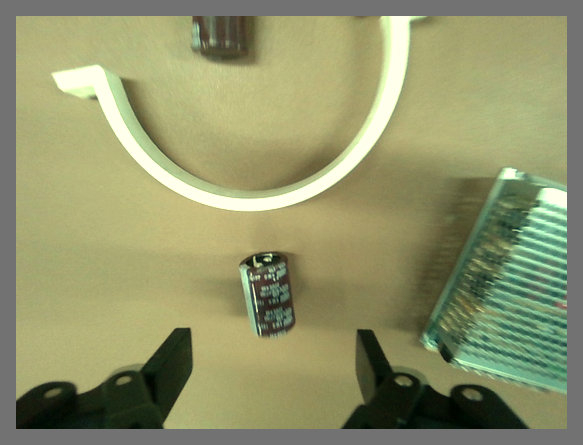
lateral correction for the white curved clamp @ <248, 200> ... left
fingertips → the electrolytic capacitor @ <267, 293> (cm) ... 4.2
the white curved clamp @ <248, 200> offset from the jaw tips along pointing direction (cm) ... 3.0
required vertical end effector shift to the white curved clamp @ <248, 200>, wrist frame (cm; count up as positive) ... 7.4
